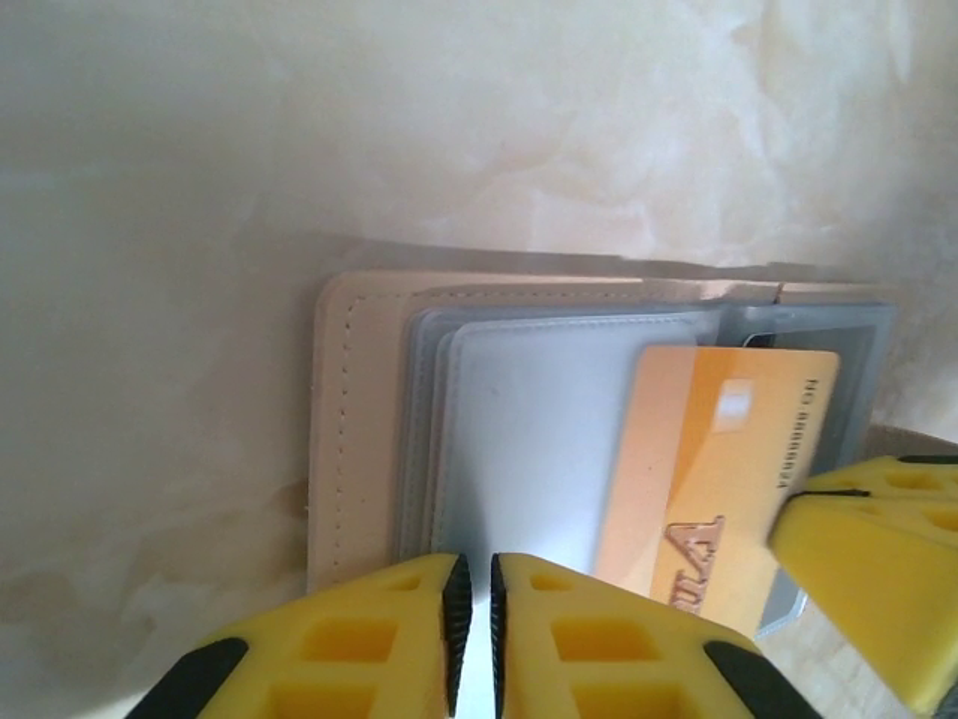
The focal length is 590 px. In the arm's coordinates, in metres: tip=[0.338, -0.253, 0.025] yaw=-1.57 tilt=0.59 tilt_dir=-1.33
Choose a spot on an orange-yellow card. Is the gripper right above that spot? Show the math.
Orange-yellow card: at (740, 435)
Where the gripper would land: (466, 572)
Error right in the image: about 0.059 m
Error up in the image: about 0.013 m
Image right, in the arm's axes = (cos(yaw), sin(yaw)) = (cos(-1.57), sin(-1.57)) = (0.001, -1.000)
Image up, in the arm's axes = (-sin(yaw), cos(yaw)) = (1.000, 0.001)
Move = error right * image right + error up * image up = 0.059 * (0.001, -1.000) + 0.013 * (1.000, 0.001) = (0.013, -0.059) m
Goal = tip + move = (0.338, -0.253) + (0.013, -0.059) = (0.351, -0.312) m
Distance to move = sqrt(0.013^2 + (-0.059)^2) = 0.060 m
Lined up (within 0.02 m)? 0.060 >= 0.02, so no
